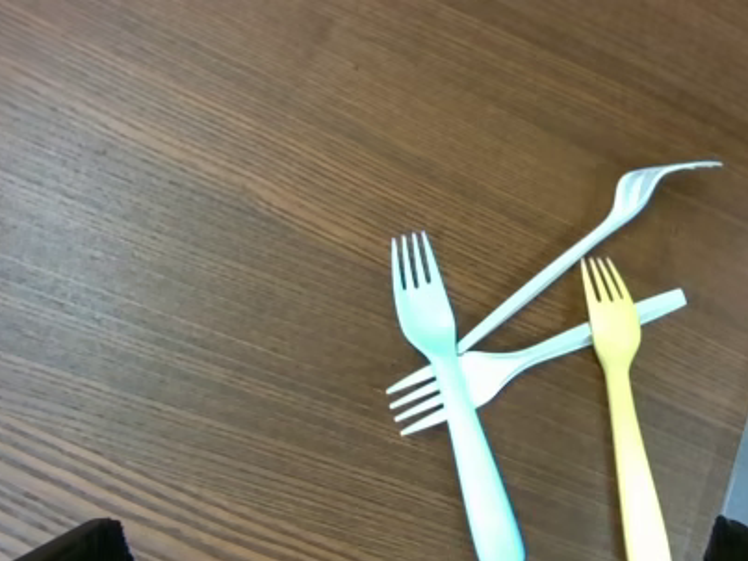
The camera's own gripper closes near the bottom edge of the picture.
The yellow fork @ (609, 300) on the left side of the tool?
No.
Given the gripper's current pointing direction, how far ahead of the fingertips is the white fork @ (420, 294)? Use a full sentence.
The fingertips would draw even with the white fork @ (420, 294) after a forward move of 7 inches.
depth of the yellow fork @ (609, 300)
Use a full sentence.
The picture puts the yellow fork @ (609, 300) at a depth of 11 inches.
